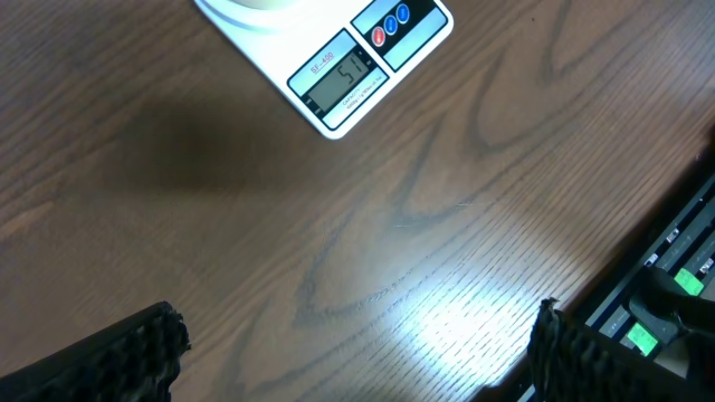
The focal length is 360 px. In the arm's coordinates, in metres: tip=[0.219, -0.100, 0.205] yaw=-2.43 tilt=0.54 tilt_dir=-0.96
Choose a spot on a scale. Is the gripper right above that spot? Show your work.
Scale: at (336, 49)
Going straight down, the gripper lands at: (344, 261)
Offset right in the picture ~ -0.009 m
Offset up in the picture ~ 0.174 m
Picture right, in the arm's axes = (cos(yaw), sin(yaw)) = (cos(-2.43), sin(-2.43)) = (-0.757, -0.653)
Picture up, in the arm's axes = (-sin(yaw), cos(yaw)) = (0.653, -0.757)
Move = offset right * picture right + offset up * picture up = -0.009 * (-0.757, -0.653) + 0.174 * (0.653, -0.757) = (0.120, -0.126) m
Goal = tip + move = (0.219, -0.100) + (0.120, -0.126) = (0.339, -0.226) m
Distance to move = sqrt(0.120**2 + (-0.126)**2) = 0.174 m
Lined up (within 0.02 m)? 0.174 >= 0.02, so no
